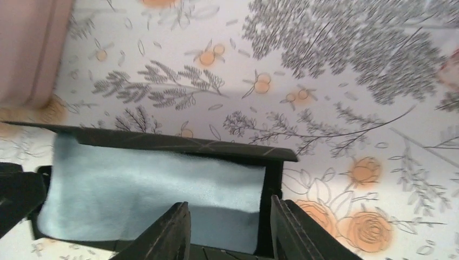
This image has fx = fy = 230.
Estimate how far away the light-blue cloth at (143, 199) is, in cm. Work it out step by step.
Physical span ≈ 13.7 cm
Opposite edges: (50, 184), (258, 219)
Apparent span = √((258 − 50)² + (219 − 184)²) = 211 px
Depth = focal length × physical span / apparent span = 230 × 13.7 / 211 = 14.9 cm
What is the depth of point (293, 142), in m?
0.16
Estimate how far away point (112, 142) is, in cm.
12.3
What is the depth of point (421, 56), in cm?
15.9
